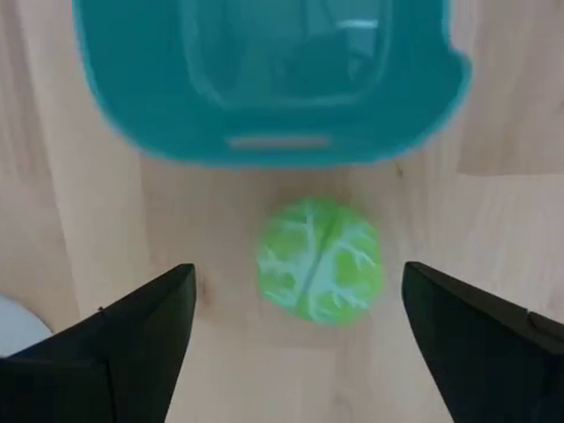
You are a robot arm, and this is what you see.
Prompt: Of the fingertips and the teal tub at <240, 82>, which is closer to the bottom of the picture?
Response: The fingertips are closer to the bottom edge than the teal tub at <240, 82>.

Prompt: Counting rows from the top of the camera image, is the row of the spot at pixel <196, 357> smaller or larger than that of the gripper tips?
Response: The row number is larger for the spot at pixel <196, 357>.

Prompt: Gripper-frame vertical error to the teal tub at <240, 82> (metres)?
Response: Move the gripper 0.051 m up.

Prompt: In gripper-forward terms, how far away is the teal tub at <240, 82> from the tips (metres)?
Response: Around 0.068 m to go.

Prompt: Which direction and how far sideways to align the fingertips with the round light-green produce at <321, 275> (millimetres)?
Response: 11 mm to the right or so.

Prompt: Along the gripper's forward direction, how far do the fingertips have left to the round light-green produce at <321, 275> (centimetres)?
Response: Estimated 2.3 cm.

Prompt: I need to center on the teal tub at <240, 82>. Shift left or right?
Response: That's left.

